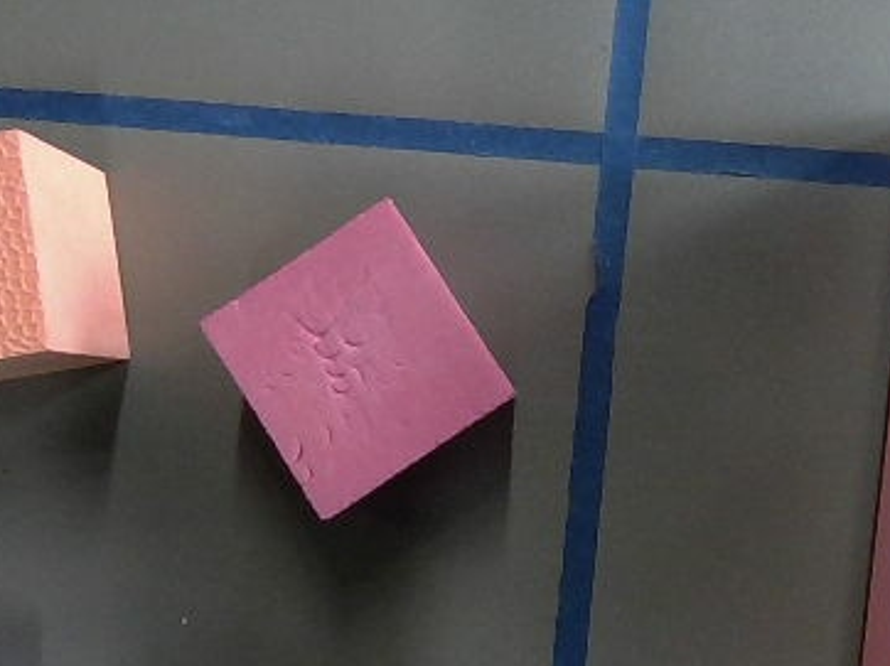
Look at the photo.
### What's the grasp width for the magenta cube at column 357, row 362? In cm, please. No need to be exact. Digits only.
6

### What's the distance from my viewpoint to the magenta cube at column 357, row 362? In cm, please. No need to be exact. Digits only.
29

